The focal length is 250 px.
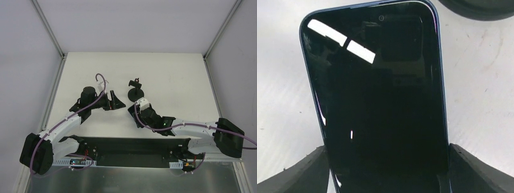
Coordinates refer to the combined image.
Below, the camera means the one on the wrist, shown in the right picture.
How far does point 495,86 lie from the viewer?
21.2 centimetres

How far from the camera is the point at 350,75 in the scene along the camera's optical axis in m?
0.140

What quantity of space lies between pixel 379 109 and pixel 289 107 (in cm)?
10.4

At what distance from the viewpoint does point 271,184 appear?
0.293 ft

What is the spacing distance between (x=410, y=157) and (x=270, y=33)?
0.165 metres

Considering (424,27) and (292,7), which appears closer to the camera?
(424,27)

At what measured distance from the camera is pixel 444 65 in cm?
21.6

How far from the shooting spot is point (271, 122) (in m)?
0.209

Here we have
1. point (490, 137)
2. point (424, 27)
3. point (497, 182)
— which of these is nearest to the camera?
point (497, 182)

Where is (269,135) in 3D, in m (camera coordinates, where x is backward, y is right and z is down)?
(-0.208, -0.097, 0.033)

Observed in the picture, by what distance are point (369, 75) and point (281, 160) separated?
0.120 m

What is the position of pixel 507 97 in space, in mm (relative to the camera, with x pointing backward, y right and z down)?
(-211, 106, 1)

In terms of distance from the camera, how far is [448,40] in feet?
0.720

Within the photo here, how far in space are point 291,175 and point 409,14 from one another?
0.097 m

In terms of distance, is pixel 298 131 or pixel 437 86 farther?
pixel 298 131

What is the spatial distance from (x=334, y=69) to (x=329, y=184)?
0.356 feet

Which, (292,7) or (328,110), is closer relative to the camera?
(328,110)

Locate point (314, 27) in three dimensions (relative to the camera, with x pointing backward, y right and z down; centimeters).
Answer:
(-13.6, -3.7, -3.6)

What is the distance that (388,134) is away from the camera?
0.143 metres

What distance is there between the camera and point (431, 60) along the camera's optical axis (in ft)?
0.451

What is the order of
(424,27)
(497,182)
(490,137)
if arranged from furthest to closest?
(490,137)
(424,27)
(497,182)

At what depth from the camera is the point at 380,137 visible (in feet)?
0.471

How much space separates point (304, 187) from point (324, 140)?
0.046 m
